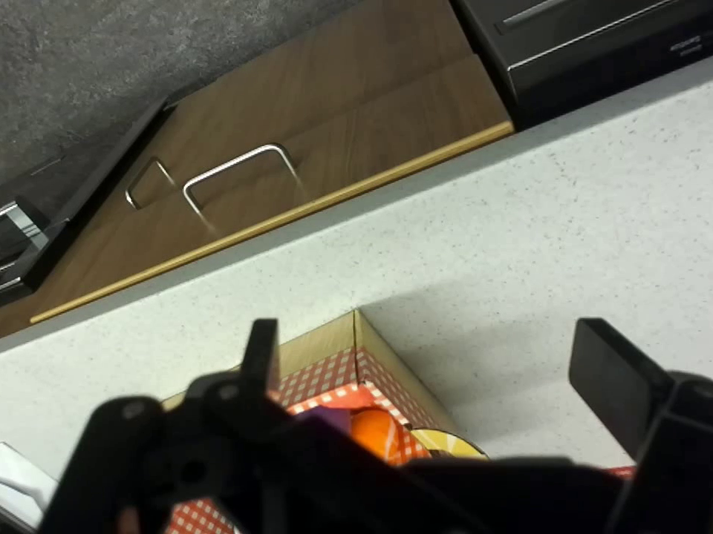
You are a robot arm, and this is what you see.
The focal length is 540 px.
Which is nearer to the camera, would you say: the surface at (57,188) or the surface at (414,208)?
surface at (414,208)
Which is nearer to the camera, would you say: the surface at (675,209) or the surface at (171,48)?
surface at (675,209)
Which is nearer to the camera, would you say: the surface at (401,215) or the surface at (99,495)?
surface at (99,495)
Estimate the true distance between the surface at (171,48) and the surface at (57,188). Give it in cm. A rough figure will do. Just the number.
45
